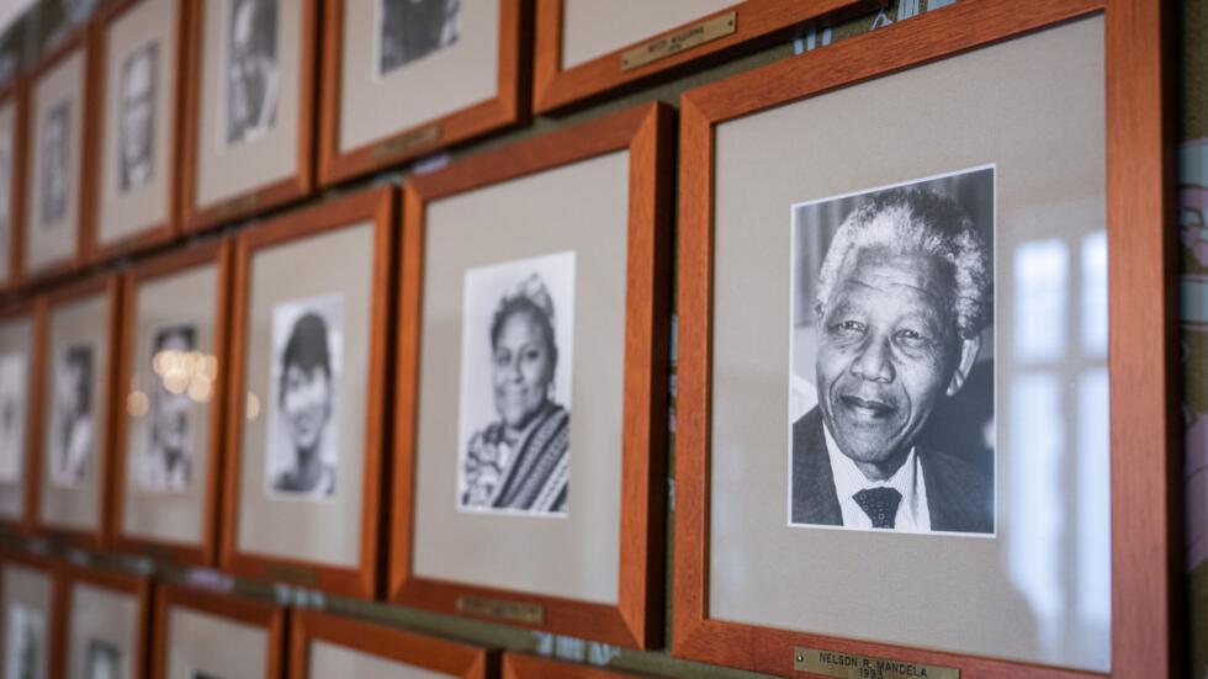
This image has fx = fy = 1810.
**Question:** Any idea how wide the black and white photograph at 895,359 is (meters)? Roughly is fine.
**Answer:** 0.11

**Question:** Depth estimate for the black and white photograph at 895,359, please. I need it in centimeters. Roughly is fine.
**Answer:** 97

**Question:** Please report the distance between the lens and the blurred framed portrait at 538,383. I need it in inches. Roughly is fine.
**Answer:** 46

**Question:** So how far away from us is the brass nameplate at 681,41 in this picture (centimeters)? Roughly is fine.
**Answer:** 109

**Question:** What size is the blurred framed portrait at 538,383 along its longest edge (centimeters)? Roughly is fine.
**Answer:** 32

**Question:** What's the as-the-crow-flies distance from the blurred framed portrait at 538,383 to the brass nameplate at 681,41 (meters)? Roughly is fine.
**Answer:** 0.24

